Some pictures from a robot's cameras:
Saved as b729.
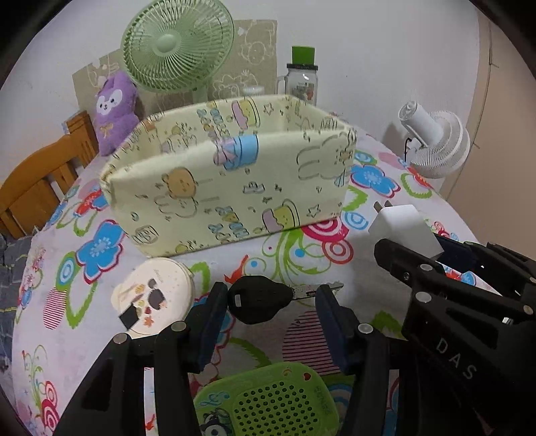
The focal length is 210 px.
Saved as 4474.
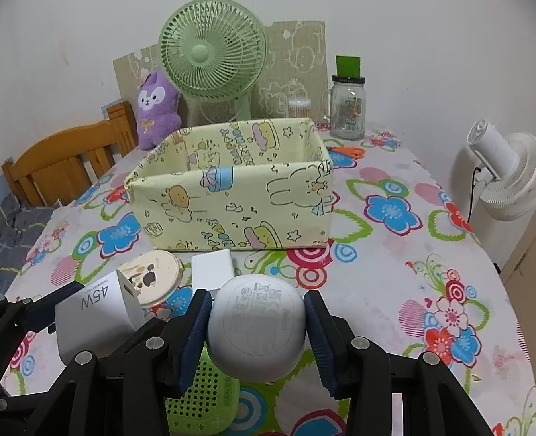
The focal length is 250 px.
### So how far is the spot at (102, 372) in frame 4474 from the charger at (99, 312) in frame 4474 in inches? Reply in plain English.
2.5 inches

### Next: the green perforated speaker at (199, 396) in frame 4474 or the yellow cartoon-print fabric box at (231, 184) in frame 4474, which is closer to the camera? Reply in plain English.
Going with the green perforated speaker.

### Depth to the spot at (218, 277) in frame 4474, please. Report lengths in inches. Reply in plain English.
That's 8.0 inches.

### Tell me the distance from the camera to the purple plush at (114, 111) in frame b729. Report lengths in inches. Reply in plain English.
12.5 inches or so.

